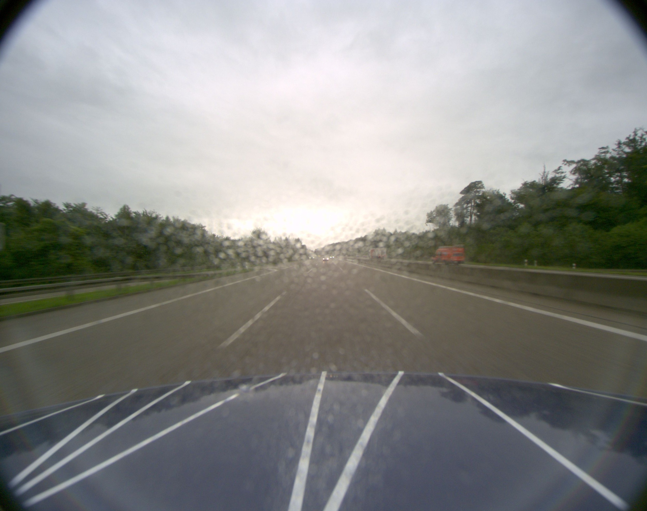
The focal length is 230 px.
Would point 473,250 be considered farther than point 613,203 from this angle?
No

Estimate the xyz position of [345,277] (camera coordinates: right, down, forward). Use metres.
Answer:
(1.50, 1.43, 16.64)

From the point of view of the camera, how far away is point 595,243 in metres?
32.4

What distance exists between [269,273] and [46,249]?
18.8 metres

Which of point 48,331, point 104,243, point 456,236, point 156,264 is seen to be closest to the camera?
point 48,331

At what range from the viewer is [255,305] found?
7977mm

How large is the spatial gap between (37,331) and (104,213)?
53.2 metres

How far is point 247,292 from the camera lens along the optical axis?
11.1m

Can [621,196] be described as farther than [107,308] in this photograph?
Yes

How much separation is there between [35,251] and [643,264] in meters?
66.6

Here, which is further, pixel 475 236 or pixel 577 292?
pixel 475 236

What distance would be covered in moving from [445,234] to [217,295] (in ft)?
244

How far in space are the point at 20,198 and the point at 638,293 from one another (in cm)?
5667

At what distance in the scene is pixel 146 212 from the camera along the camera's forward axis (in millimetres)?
53164

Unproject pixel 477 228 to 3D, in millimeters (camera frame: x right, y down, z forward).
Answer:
(48976, -9586, 72839)

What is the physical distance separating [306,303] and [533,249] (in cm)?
4941

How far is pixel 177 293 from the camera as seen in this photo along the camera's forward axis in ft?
37.0

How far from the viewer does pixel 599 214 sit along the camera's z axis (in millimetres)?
42986

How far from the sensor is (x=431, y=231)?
3116 inches

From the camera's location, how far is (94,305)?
861 cm

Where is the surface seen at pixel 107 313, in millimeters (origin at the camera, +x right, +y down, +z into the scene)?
(-6983, 1778, 7311)

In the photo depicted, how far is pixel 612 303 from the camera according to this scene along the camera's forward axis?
5.94 meters

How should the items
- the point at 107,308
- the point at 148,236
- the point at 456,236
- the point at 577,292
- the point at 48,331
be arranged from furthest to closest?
the point at 456,236
the point at 148,236
the point at 107,308
the point at 577,292
the point at 48,331
